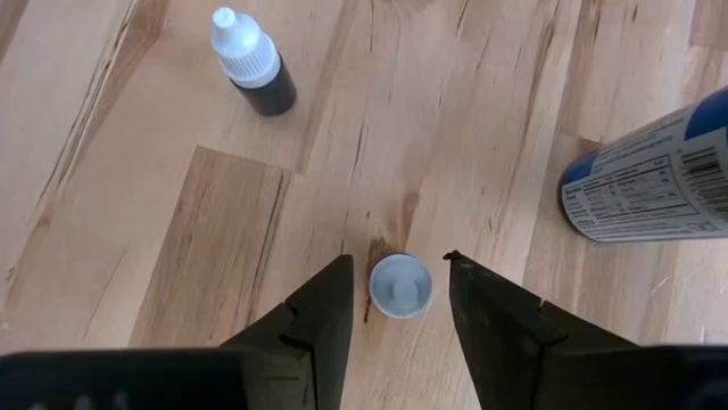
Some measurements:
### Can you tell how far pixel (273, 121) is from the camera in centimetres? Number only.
14.2

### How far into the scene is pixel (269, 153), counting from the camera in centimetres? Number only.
14.1

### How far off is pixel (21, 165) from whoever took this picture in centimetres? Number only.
14.0

